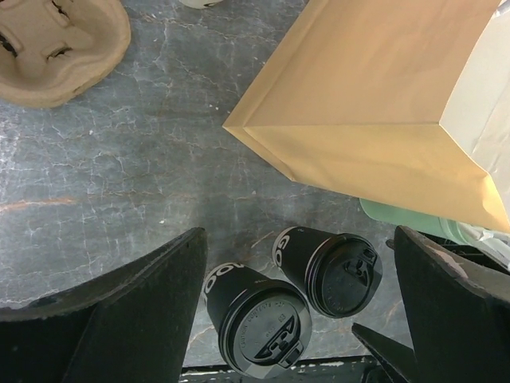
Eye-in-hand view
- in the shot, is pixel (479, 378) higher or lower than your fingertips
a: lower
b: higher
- a
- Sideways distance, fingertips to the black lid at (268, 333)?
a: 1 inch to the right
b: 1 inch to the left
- b
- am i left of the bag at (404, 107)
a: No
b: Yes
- b
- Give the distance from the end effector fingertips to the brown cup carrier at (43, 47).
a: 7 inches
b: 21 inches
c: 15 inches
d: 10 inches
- d
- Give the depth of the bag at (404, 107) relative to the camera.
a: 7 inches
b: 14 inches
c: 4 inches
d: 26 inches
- a
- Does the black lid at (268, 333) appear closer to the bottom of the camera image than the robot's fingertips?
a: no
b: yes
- b
